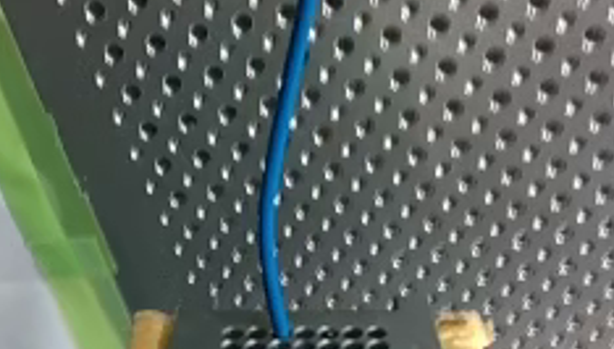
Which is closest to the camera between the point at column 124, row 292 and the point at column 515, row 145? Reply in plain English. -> The point at column 515, row 145 is the nearer one.
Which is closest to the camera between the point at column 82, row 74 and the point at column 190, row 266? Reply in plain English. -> The point at column 82, row 74 is the nearer one.
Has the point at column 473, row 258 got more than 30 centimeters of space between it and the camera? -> Yes
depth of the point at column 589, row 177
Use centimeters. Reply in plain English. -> The depth is 36.8 centimeters.
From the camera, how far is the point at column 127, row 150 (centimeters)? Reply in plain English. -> Depth: 37.9 centimeters.
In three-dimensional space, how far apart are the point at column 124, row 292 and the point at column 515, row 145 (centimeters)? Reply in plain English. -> About 22.1 centimeters, straight-line.
